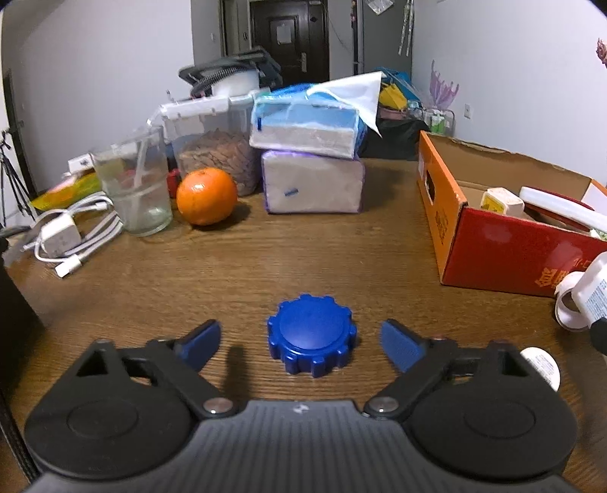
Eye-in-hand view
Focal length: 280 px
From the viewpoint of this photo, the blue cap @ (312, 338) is 15.0 cm away.
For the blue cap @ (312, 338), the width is 5.1 cm.
